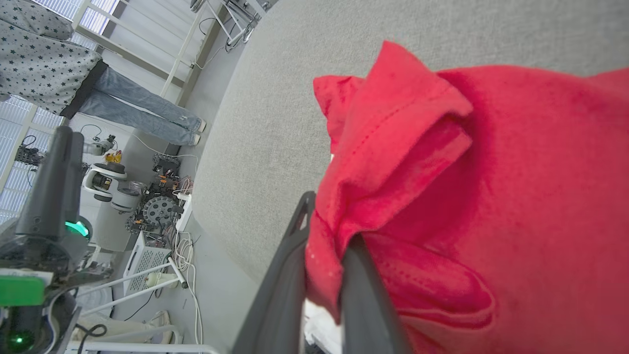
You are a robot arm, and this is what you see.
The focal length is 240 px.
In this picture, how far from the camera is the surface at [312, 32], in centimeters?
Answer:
27.7 centimeters
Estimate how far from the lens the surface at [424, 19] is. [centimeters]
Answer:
16.6 centimeters
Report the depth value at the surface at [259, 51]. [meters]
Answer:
0.395 meters
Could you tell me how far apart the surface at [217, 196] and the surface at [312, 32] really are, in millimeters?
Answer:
264 millimeters
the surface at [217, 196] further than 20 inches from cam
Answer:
nope
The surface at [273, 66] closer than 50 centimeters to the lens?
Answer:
yep
